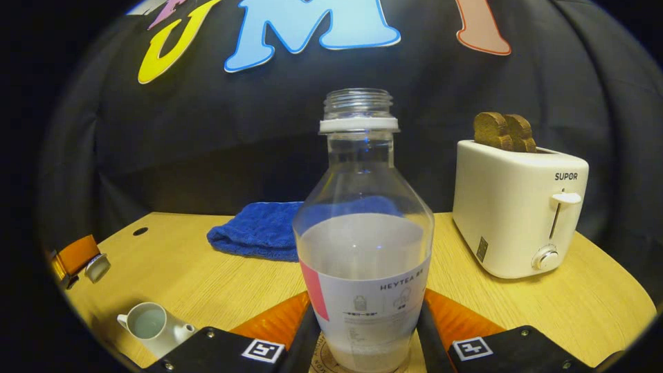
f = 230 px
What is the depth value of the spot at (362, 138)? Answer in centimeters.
approx. 8.0 cm

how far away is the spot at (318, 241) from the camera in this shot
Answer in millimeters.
approx. 79 mm

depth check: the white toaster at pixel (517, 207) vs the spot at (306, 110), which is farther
the spot at (306, 110)

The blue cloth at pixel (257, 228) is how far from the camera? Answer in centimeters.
approx. 31.9 cm

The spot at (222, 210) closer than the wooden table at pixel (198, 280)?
no

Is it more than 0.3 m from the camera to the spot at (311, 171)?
yes

